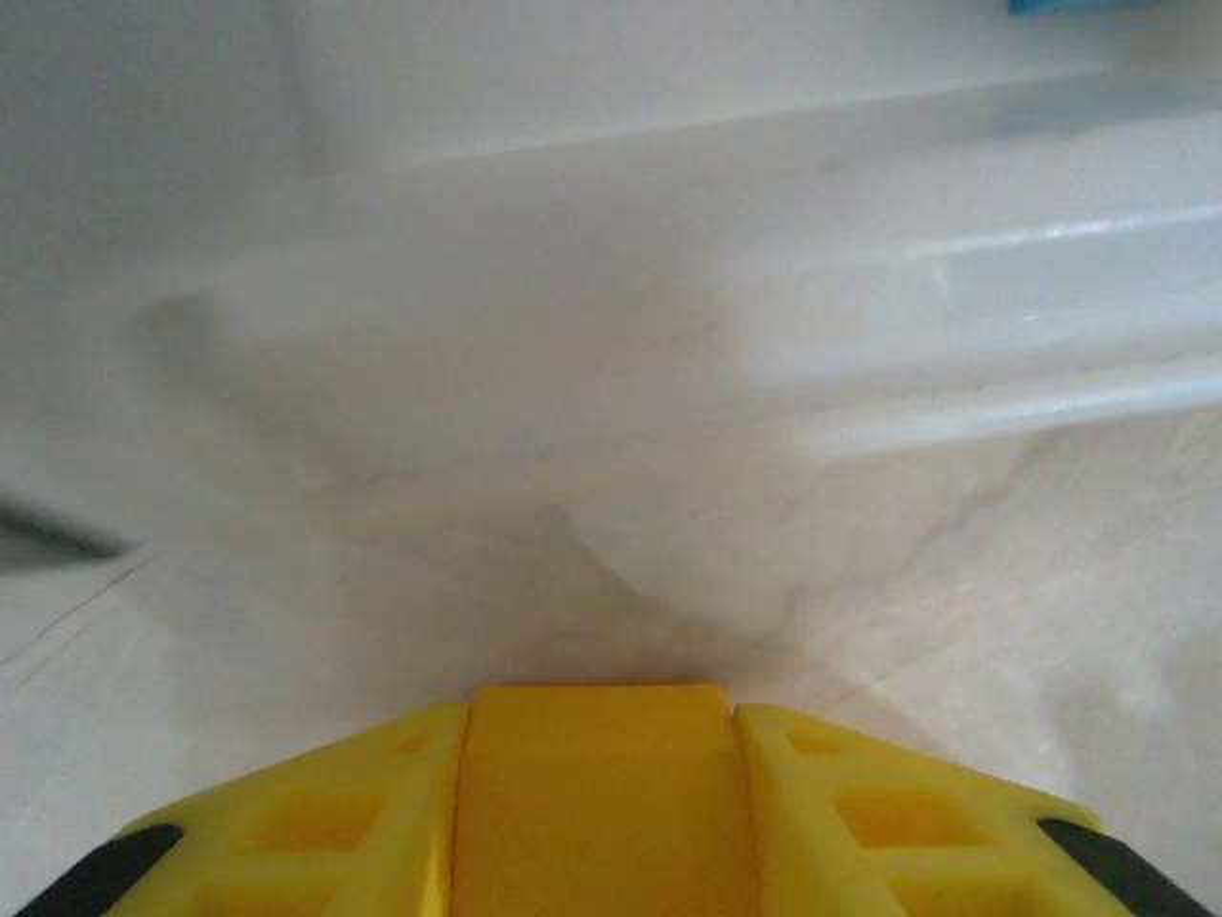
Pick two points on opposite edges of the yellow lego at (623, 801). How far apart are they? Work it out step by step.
True size ~ 3.0 cm
Edge pixels: (457, 801), (751, 801)
Size in pixels = 751 - 457 = 294 px
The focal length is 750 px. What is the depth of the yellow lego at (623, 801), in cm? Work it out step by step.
Depth = focal length * true size / size in pixels = 750 * 3.0 / 294 = 7.7 cm
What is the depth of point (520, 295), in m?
0.082
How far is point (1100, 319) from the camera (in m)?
0.087
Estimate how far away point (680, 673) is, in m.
0.100
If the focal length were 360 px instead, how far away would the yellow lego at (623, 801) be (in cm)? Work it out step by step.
Depth = focal length * true size / size in pixels = 360 * 3.0 / 294 = 3.7 cm
